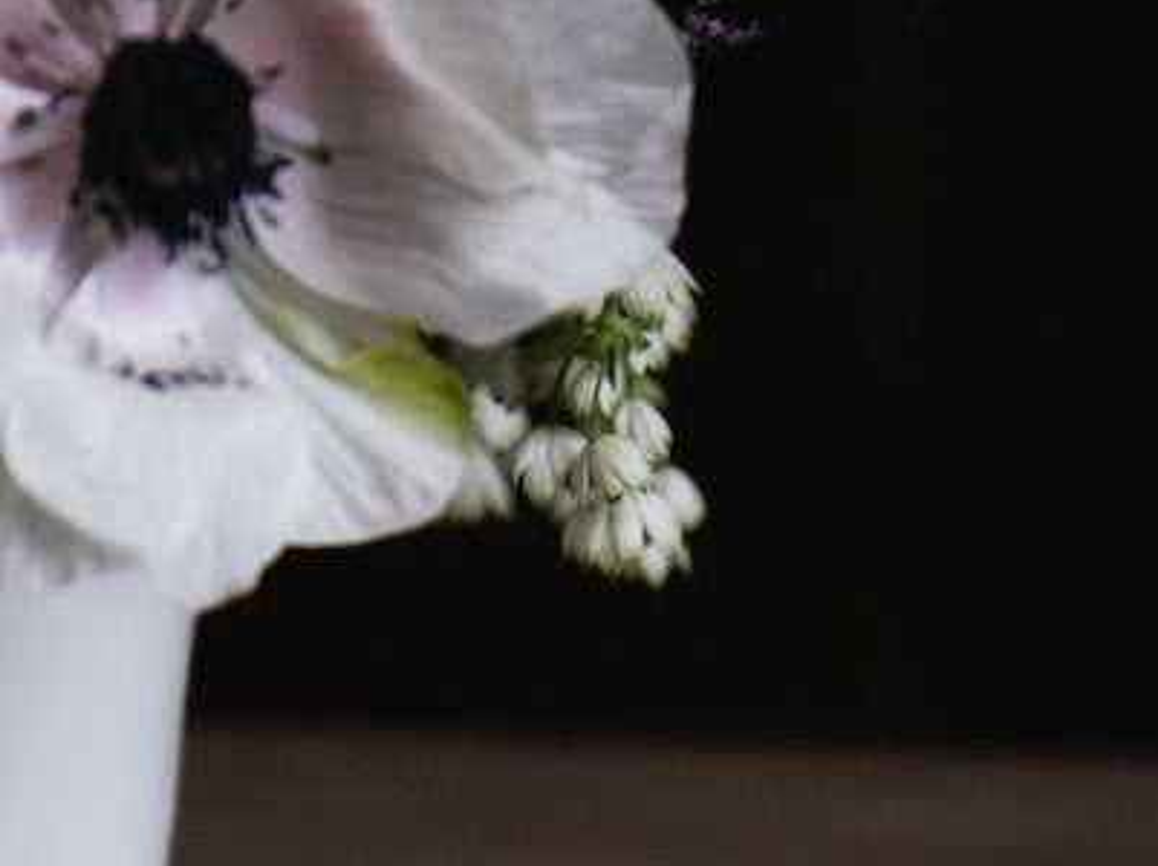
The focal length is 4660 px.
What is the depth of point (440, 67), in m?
0.62
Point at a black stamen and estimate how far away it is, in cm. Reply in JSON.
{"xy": [171, 142], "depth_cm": 62.5}
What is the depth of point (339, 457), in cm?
63.5
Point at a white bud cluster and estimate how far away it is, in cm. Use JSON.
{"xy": [593, 428], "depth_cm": 65.5}
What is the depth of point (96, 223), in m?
0.63
